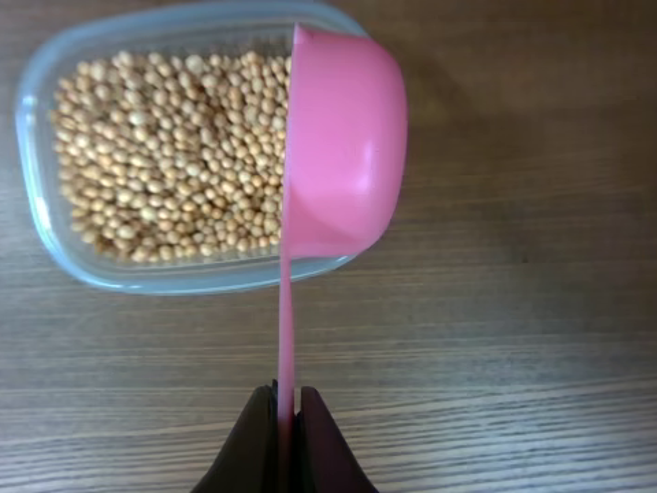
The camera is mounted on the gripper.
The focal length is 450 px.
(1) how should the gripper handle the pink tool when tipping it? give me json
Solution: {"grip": "firm on the handle", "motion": "rotate slowly", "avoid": "sudden jerks that could spill the contents"}
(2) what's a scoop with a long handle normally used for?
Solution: it's used for scooping up and moving loose stuff like grains or beans.
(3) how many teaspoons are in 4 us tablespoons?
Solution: there are 12 teaspoons in 4 us tablespoons.
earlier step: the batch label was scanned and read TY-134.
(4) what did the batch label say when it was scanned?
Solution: TY-134
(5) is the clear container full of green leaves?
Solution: no, small round tan beans or seeds
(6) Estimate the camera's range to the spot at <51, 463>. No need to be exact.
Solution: 264mm
